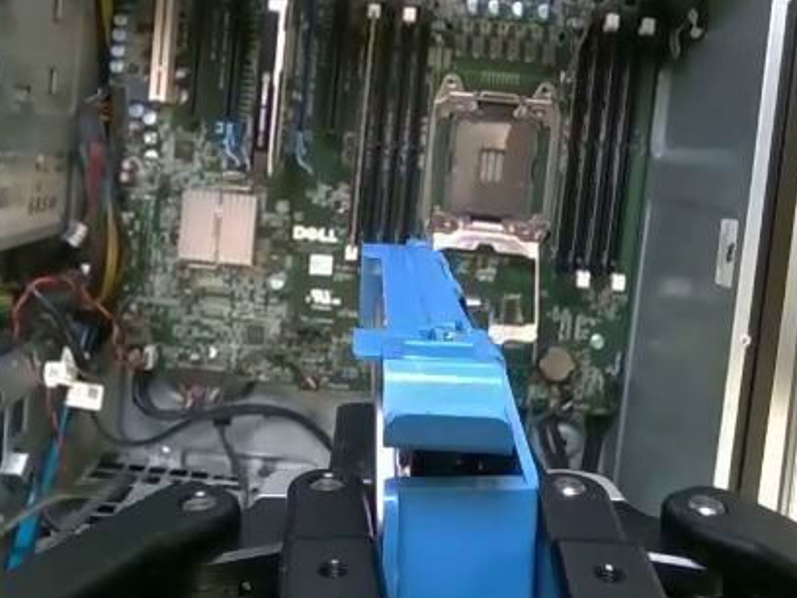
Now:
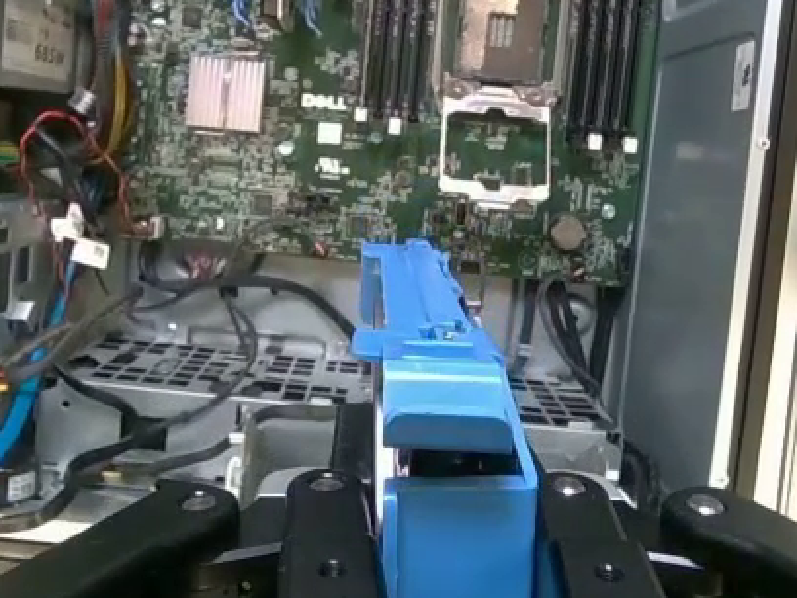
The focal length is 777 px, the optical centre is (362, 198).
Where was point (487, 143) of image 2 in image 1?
[477, 275]
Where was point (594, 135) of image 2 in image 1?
[583, 272]
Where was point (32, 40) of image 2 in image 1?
[24, 198]
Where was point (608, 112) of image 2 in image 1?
[596, 246]
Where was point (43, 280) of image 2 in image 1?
[37, 427]
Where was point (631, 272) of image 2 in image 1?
[619, 400]
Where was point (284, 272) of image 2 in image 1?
[276, 399]
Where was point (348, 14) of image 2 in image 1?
[339, 148]
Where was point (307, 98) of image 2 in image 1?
[299, 230]
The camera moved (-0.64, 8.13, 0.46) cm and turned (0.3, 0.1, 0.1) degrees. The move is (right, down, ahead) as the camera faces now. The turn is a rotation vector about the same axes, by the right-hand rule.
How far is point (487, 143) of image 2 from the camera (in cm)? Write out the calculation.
Same point in image 1: (477, 275)
Lens distortion: small
With the camera's turn undone = (477, 275) rotated by (-0.3, -0.1, -0.1) degrees = (476, 279)
Shift in y = 279 - 143 = 136 px
Pixels from centre = 279 - 198 = 81 px
Depth = (focal length × move down - pixels from centre × move ahead) / shift = (777 × 8.13 - 81 × 0.46) / 136 = (6317.01 - 37.26) / 136 = 6279.75 / 136 = 46.2 cm
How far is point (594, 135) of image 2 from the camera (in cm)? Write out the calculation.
Same point in image 1: (583, 272)
Lens distortion: small
With the camera's turn undone = (583, 272) rotated by (-0.3, -0.1, -0.1) degrees = (582, 276)
Shift in y = 276 - 135 = 141 px
Pixels from centre = 276 - 198 = 78 px
Depth = (focal length × move down - pixels from centre × move ahead) / shift = (777 × 8.13 - 78 × 0.46) / 141 = (6317.01 - 35.88) / 141 = 6281.13 / 141 = 44.5 cm
